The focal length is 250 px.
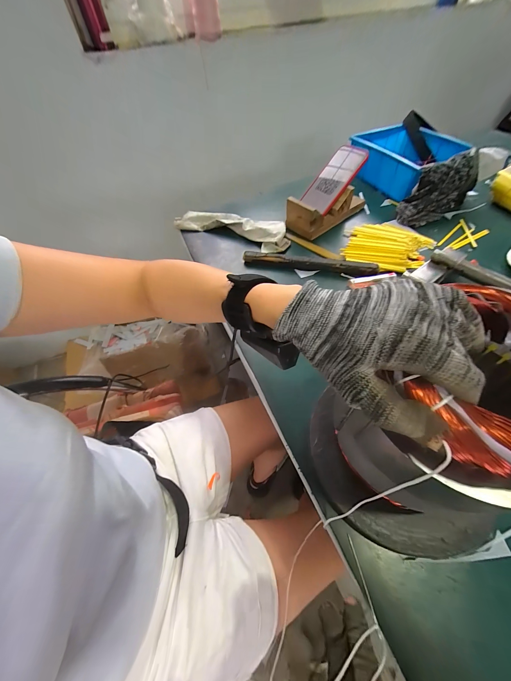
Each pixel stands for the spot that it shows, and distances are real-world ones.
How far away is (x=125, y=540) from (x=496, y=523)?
38.8 cm

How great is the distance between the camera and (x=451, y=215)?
1.900 ft

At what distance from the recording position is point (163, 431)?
495mm

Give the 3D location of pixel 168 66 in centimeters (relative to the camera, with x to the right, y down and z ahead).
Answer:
(-23.4, -73.4, 66.5)

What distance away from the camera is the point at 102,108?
0.750 m

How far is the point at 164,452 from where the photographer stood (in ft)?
1.517

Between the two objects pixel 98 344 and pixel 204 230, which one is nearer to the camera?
pixel 204 230

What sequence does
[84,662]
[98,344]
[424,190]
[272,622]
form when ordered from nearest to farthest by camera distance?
[84,662]
[272,622]
[424,190]
[98,344]

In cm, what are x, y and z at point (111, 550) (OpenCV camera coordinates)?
(-15.1, 22.0, 25.9)

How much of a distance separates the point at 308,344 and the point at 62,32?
103.7 centimetres

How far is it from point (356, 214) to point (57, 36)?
89.0cm

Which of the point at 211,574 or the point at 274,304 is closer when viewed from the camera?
the point at 274,304

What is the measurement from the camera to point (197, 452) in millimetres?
463

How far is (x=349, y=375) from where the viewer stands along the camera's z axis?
155mm

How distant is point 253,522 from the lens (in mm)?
469

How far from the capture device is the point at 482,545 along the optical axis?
23.8 centimetres

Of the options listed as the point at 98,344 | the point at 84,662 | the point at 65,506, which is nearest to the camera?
the point at 65,506

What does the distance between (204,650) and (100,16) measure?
4.087 feet

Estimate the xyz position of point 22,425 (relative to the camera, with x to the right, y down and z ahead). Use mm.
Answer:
(-174, 63, 186)

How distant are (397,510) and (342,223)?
1.871ft

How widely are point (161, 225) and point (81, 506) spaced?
43.79 inches

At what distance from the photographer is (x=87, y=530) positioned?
0.231 meters

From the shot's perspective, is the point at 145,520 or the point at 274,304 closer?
the point at 274,304
